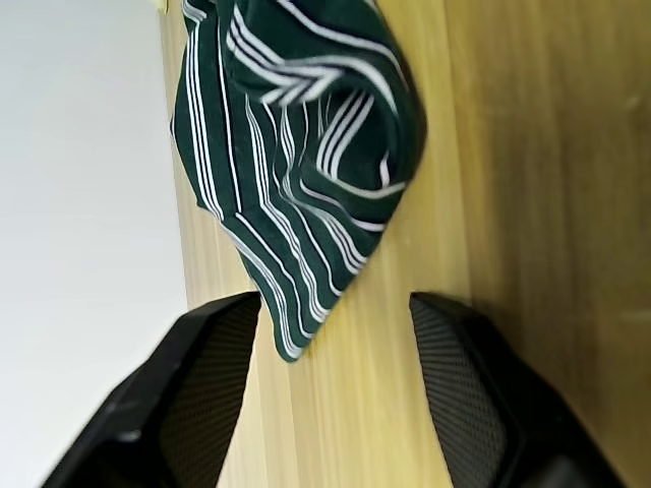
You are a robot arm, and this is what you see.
Tell me how far into the scene the spot at pixel <60, 101> sits, measured from the camera. -> Around 0.544 meters.
depth check: the spot at pixel <80, 318> vs the spot at pixel <262, 233>, which is farther -> The spot at pixel <80, 318>.
Which lies at a shorter distance from the camera: the spot at pixel <291, 215> or the spot at pixel <575, 83>? -> The spot at pixel <575, 83>.
distance from camera to the spot at pixel <618, 367>? -> Around 0.066 meters.
Distance of the spot at pixel <60, 101> relative to the spot at pixel <80, 318>? -> Around 0.391 meters.
i need the depth for the spot at pixel <627, 305> -> Around 0.064 meters.
How far is the spot at pixel <618, 367> away from the spot at pixel <262, 233>? -> Around 0.168 meters.
